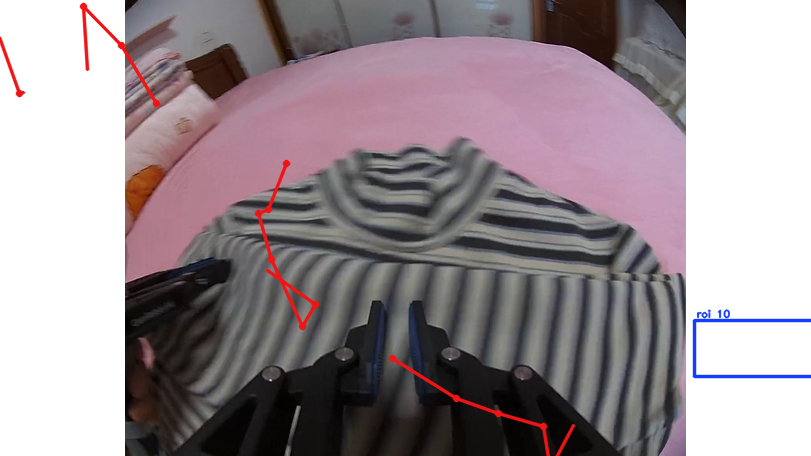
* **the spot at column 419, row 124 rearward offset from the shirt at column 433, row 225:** 10.4 cm
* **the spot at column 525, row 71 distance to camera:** 39.5 cm
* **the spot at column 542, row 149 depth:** 20.3 cm
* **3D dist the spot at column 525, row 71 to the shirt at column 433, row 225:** 49.3 cm
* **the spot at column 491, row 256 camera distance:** 13.9 cm
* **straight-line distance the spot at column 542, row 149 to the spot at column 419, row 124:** 14.1 cm
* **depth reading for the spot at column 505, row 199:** 15.2 cm
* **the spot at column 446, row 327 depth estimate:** 11.6 cm
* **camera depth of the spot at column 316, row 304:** 13.5 cm
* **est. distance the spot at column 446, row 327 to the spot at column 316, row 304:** 8.0 cm
